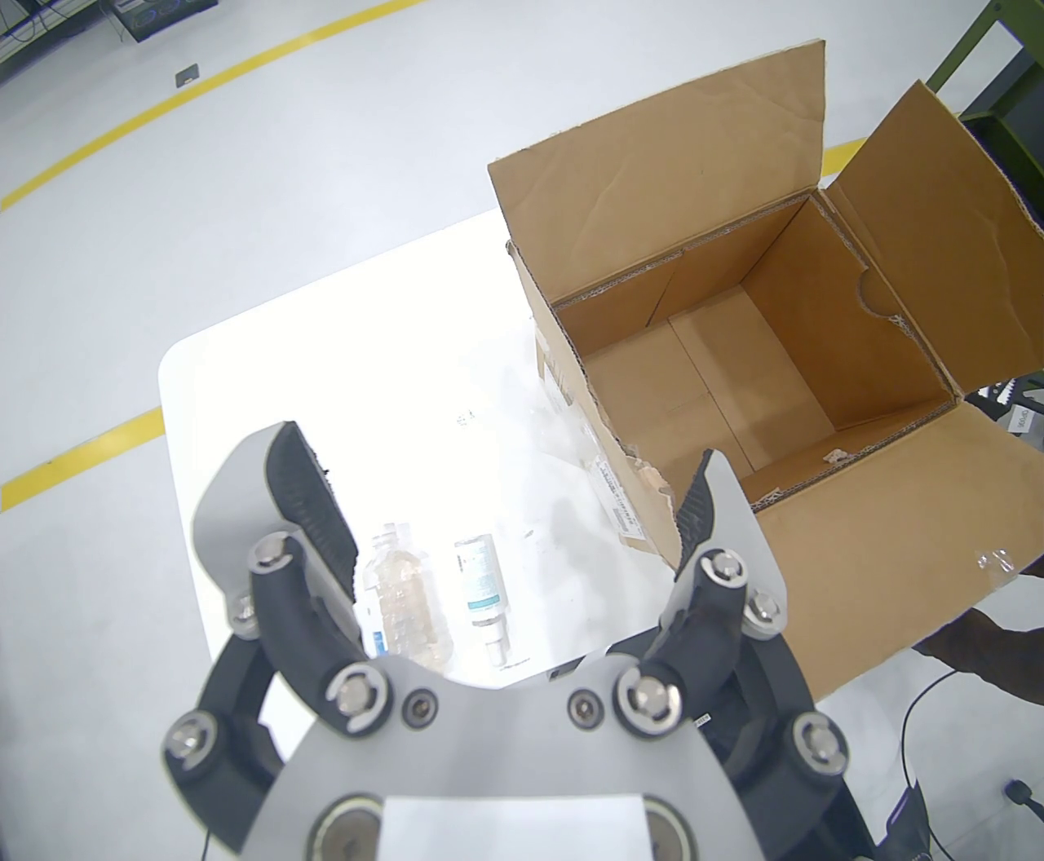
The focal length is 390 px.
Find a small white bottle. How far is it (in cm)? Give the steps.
Position in the image: (476, 554)
Opposite edges: (472, 537), (501, 667)
Span in pixels = √((501 - 472)² + (667 - 537)²) = 133 px
Actual span ≈ 14.5 cm
Distance from the camera = focal length × actual span / span in pixels = 390 × 14.5 / 133 = 42.5 cm
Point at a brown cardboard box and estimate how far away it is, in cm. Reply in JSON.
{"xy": [712, 300], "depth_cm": 50.1}
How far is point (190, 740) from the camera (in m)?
0.062
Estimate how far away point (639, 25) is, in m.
1.330
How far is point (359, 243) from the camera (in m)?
1.190
